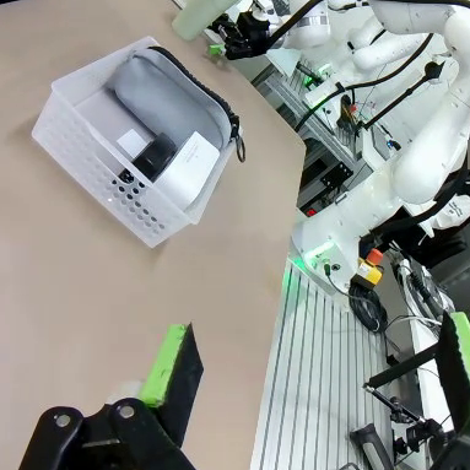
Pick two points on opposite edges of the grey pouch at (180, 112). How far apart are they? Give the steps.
Actual size ≈ 9.0 cm
Opposite edges: (163, 133), (204, 86)
Size in pixels = √((204 - 163)² + (133 - 86)²) = 62 px
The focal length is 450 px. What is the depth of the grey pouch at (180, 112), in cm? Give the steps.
Distance from the camera = focal length × actual size / size in pixels = 450 × 9.0 / 62 = 65.3 cm
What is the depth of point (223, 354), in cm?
48.4
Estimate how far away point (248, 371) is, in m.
0.495
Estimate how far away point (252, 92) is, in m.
1.091
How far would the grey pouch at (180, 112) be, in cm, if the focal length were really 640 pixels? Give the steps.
Distance from the camera = focal length × actual size / size in pixels = 640 × 9.0 / 62 = 92.9 cm
